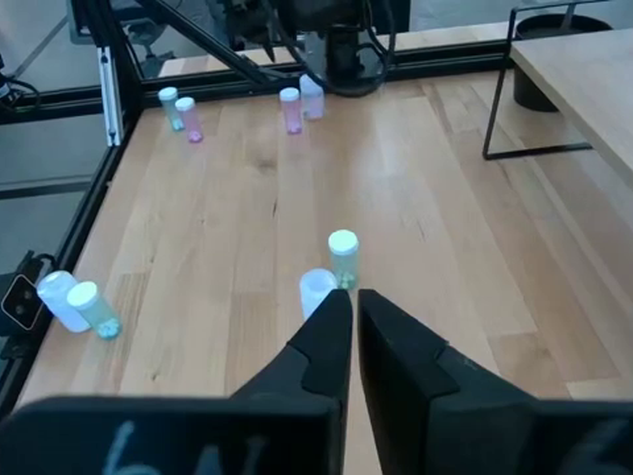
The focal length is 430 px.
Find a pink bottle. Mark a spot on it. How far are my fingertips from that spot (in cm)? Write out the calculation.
Where the fingertips would meet: pixel (355, 308), depth: about 10.9 cm
Pink bottle: pixel (290, 96), depth: about 59.3 cm
Forward = object depth - fingertip depth = 59.3 - 10.9 = 48.4 cm
Right of the fingertips: about -4.3 cm
Down from the fingertips: about -21.2 cm
Distance = sqrt(forward^2 + right^2 + down^2) = sqrt(48.4^2 + (-4.3)^2 + (-21.2)^2) = 53.0 cm
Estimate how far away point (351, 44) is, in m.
0.678
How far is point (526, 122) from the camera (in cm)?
60.5
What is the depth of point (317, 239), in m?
0.485
